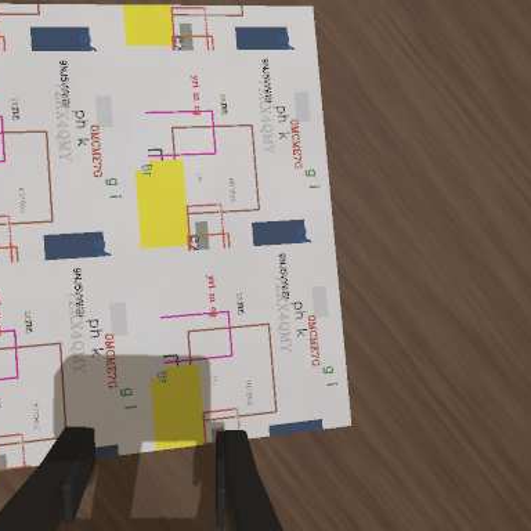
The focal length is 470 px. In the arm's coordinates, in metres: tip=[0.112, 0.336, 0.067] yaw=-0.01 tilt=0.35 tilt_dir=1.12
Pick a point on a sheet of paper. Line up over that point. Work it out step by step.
Sheet of paper: at (85, 233)
Spot straight below the gripper: (151, 411)
Error right in the picture: about -0.033 m
Error up in the picture: about 0.082 m
Picture right, in the arm's axes = (cos(yaw), sin(yaw)) = (cos(-0.01), sin(-0.01)) = (1.000, -0.010)
Picture up, in the arm's axes = (-sin(yaw), cos(yaw)) = (0.010, 1.000)
Move = error right * picture right + error up * picture up = -0.033 * (1.000, -0.010) + 0.082 * (0.010, 1.000) = (-0.032, 0.082) m
New position = tip + move = (0.112, 0.336) + (-0.032, 0.082) = (0.080, 0.418) m
Length of the move = sqrt((-0.032)^2 + 0.082^2) = 0.088 m
Lined up already (within 0.02 m)? 0.088 >= 0.02, so no
